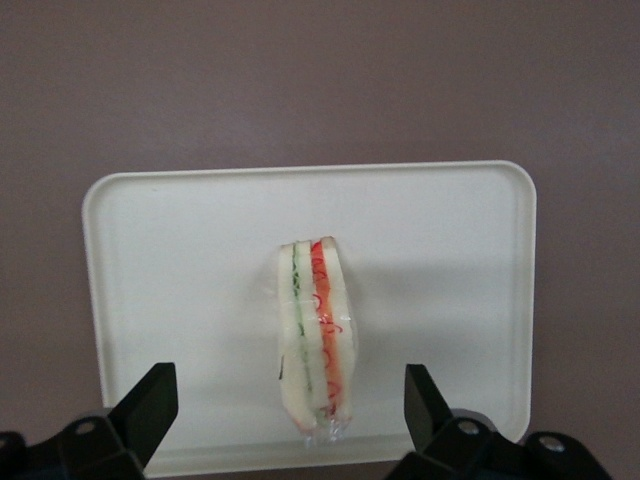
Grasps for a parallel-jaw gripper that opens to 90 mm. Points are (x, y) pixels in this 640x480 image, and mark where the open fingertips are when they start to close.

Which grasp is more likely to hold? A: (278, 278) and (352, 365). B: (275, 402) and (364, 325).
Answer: B

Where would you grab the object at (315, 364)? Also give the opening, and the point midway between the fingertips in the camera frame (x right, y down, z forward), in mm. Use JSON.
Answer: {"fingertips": [[267, 335], [365, 332]], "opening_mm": 74, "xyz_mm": [-5, 67, 293]}

